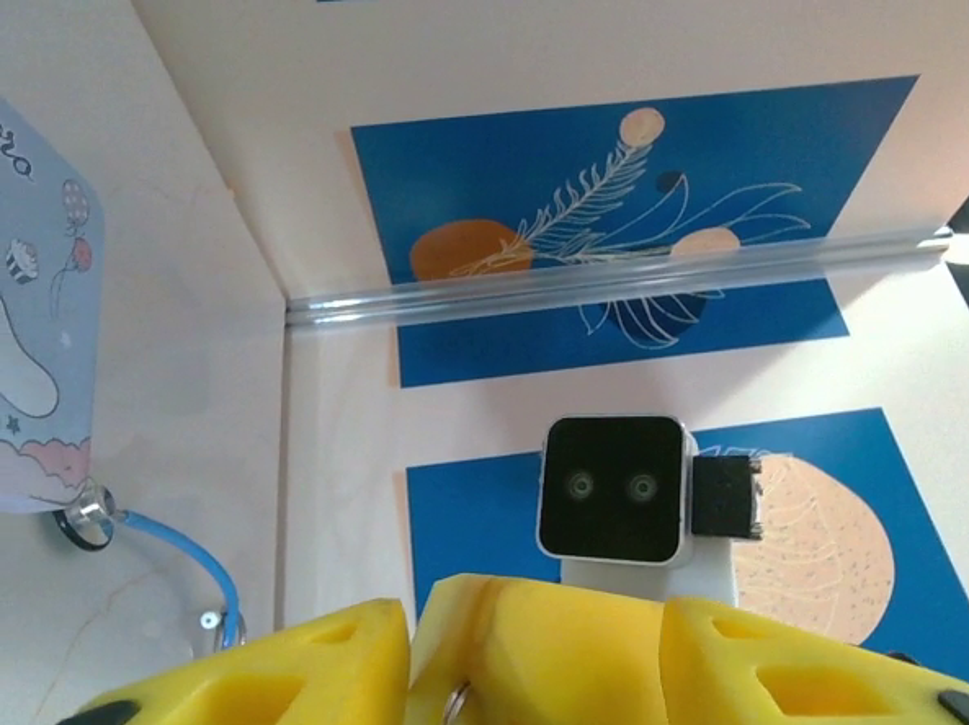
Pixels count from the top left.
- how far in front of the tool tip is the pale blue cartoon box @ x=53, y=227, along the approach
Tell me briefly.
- 15.7 centimeters ahead.
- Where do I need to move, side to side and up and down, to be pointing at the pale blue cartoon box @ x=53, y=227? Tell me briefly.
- The move is 16.9 centimeters to the left and 2.7 centimeters up.
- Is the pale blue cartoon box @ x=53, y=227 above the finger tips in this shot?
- Yes.
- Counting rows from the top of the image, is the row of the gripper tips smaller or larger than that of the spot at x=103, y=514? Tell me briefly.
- The row number is larger for the gripper tips.
